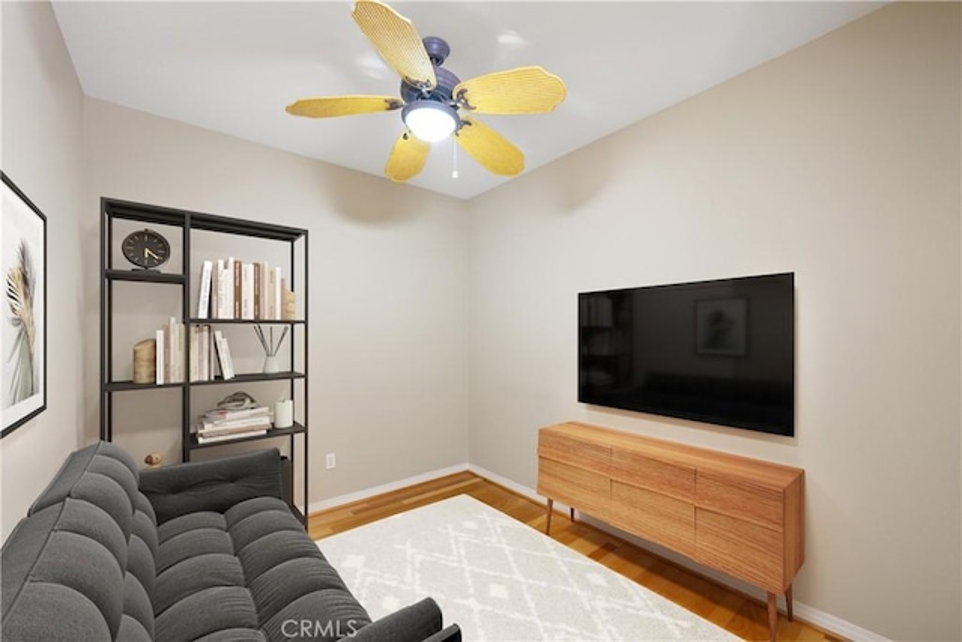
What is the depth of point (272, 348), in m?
2.926
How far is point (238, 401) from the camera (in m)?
2.711
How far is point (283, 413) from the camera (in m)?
2.726
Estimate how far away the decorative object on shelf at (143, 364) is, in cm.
232.2
